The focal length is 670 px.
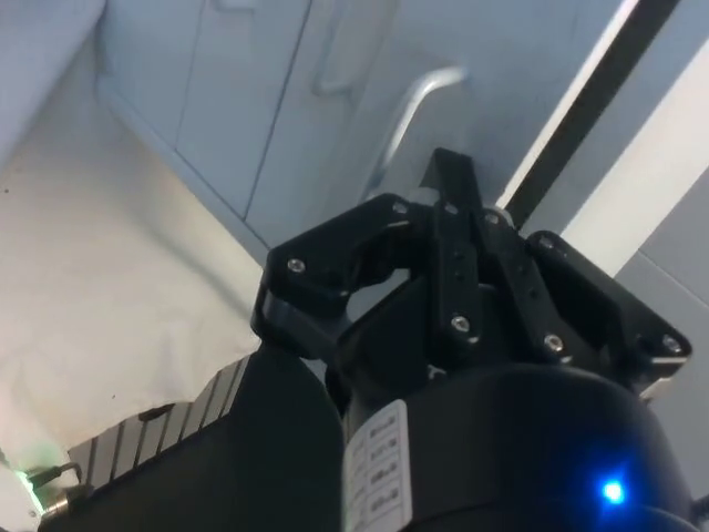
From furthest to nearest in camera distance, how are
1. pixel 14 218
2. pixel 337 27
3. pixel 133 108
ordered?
pixel 14 218
pixel 133 108
pixel 337 27

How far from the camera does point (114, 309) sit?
2.311ft

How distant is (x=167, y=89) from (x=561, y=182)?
279mm

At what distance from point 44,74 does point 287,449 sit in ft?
2.651

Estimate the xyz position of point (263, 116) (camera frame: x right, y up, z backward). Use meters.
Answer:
(-0.053, 0.091, -0.383)

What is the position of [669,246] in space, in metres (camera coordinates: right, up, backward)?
(0.548, 0.055, -1.190)

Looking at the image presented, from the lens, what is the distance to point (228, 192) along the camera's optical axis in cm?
43.1

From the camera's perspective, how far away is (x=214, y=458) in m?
1.105

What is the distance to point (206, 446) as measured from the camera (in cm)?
111.3

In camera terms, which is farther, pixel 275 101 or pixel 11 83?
pixel 11 83

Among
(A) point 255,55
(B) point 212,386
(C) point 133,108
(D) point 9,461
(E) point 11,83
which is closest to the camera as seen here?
(A) point 255,55

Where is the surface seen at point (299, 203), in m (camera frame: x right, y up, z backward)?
(-0.033, 0.043, -0.387)

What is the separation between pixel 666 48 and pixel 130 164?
45.3 cm

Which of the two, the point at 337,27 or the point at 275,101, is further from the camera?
the point at 275,101

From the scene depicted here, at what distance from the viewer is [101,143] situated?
53.3 cm

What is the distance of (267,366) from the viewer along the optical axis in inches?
43.97

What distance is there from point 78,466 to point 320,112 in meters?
0.636

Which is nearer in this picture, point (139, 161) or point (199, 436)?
point (139, 161)

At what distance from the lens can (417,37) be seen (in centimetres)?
27.5

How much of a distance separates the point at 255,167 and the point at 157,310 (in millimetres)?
408

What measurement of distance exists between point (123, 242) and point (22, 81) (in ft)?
0.716

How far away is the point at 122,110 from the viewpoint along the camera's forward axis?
485 millimetres

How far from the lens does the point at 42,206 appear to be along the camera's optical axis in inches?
21.18
